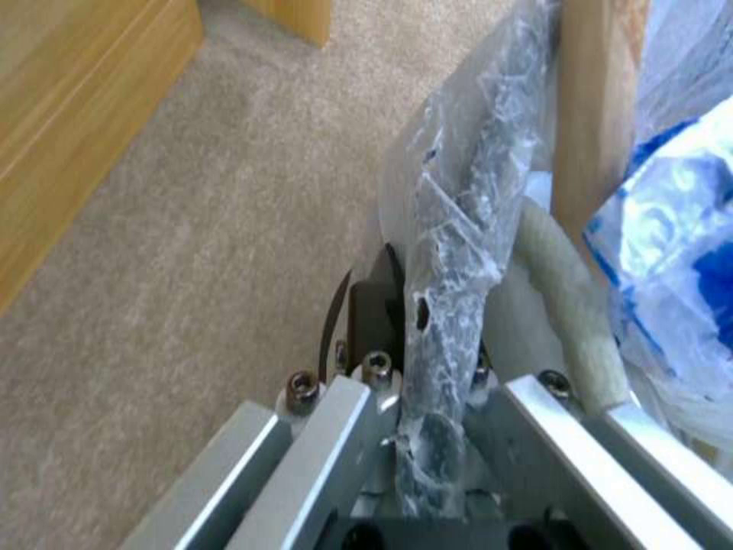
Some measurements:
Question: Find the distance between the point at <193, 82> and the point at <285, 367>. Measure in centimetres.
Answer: 32.8

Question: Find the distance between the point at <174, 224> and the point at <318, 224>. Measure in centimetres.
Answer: 17.1

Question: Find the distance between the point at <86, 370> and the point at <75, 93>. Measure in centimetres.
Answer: 21.4

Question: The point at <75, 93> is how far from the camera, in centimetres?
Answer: 38.2

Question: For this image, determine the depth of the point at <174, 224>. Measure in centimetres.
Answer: 44.1

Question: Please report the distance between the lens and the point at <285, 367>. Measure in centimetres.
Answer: 41.1

